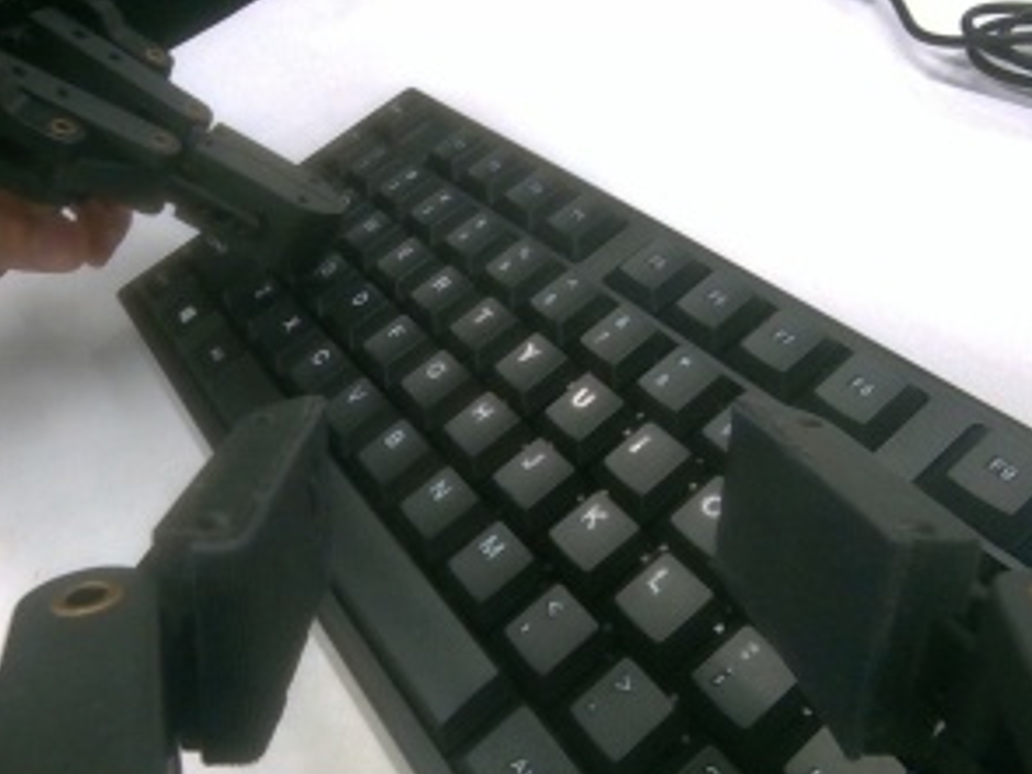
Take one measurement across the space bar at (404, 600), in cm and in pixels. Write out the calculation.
Real span ≈ 1.7 cm
Edges: (363, 632), (430, 581)
Span in pixels = √((430 - 363)² + (632 - 581)²) = 84 px
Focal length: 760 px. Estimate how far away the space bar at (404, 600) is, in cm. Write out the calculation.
Depth = focal length · real span / span in pixels = 760 · 1.7 / 84 = 15.4 cm
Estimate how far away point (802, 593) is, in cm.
8.1
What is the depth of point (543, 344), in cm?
18.2
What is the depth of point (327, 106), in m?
0.32
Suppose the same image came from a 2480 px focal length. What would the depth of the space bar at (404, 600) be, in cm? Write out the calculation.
Depth = focal length · real span / span in pixels = 2480 · 1.7 / 84 = 50.2 cm
